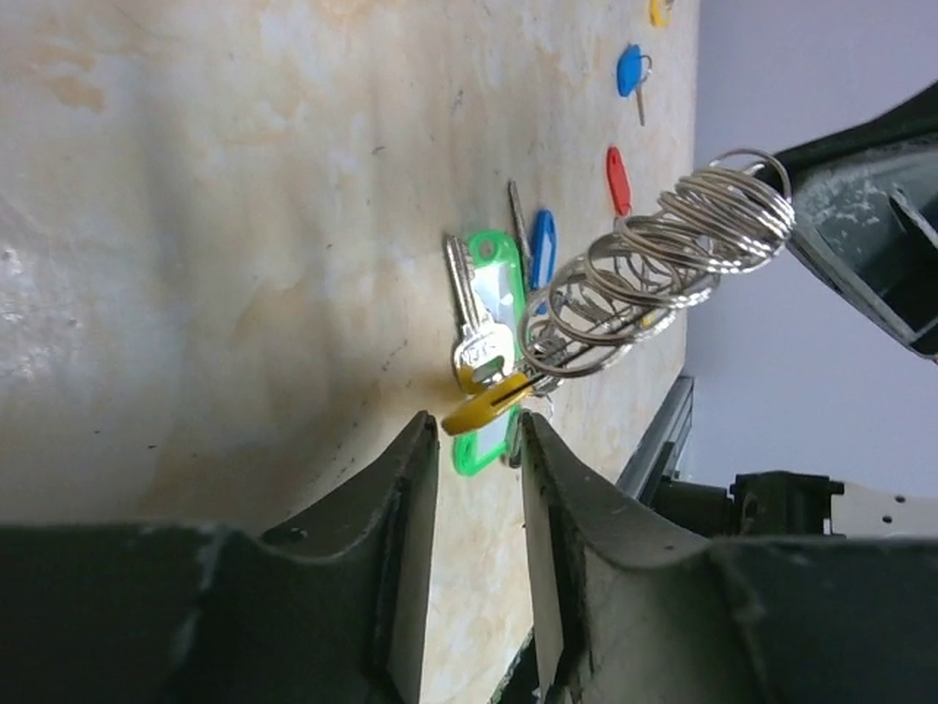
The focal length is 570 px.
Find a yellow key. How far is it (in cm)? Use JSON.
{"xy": [500, 396], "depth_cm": 14.9}
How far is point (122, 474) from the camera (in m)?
0.091
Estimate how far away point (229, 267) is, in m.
0.106
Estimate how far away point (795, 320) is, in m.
0.731
